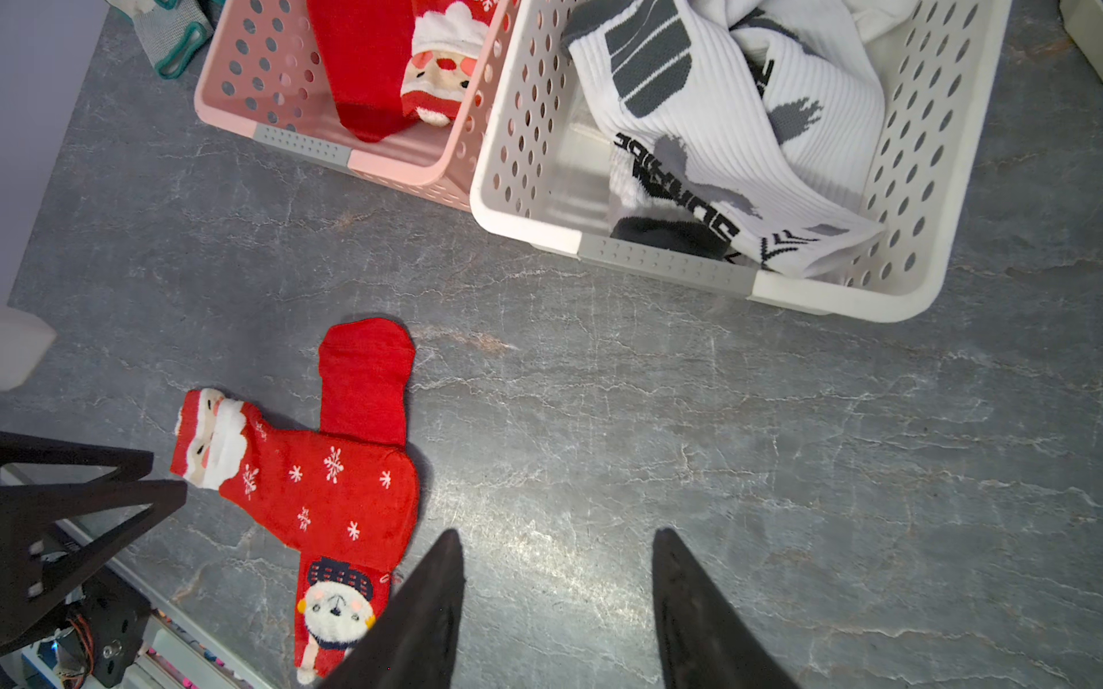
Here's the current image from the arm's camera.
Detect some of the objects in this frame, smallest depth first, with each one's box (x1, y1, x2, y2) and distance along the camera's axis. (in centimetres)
white sock: [731, 0, 884, 212], 20.2 cm
white sock: [562, 0, 881, 277], 20.2 cm
white plastic basket: [470, 0, 1011, 322], 26.3 cm
pink plastic basket: [194, 0, 519, 211], 27.6 cm
red christmas sock: [401, 0, 496, 126], 27.9 cm
red christmas sock: [171, 389, 419, 572], 28.9 cm
red christmas sock: [295, 319, 415, 684], 30.3 cm
red christmas sock: [307, 0, 414, 142], 31.0 cm

